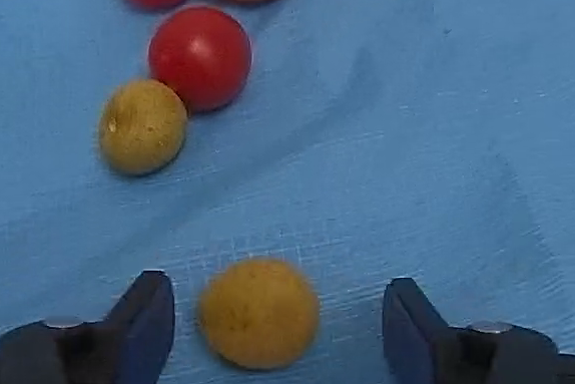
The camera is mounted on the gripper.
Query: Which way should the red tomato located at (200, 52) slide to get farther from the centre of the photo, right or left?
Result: Left.
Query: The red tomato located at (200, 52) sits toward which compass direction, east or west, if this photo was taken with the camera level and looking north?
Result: West.
